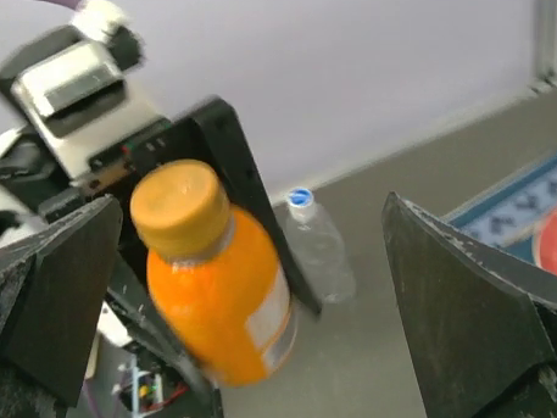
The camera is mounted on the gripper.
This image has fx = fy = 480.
Operator: Excluding the object nearer the left edge of the view, which one remains, the white cap near (x=302, y=207) or the orange bottle near (x=216, y=278)?
Robot: the white cap
Operator: If a box is put right beside the white cap near (x=302, y=207) on its left-hand side in the picture, is it horizontally closer to the orange bottle near (x=216, y=278) than the white cap near (x=302, y=207) is?
Robot: yes
